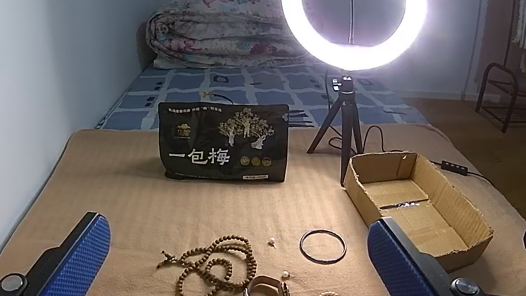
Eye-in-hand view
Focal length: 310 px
> will need to grip the black snack bag, how wide is it
1) 14.1 cm
2) 2.4 cm
3) 7.8 cm
4) 4.3 cm
1
> what is distance of the cardboard box @ 402,187 to the camera
1) 54.0 cm
2) 36.6 cm
3) 24.8 cm
1
> Now find how far the tripod @ 345,102 is from the cardboard box @ 402,187.
1) 20.2 cm
2) 7.0 cm
3) 11.9 cm
4) 4.1 cm
1
> Tell me how long the black snack bag is, end to end.
1) 3.5 cm
2) 6.6 cm
3) 12.4 cm
4) 23.4 cm
4
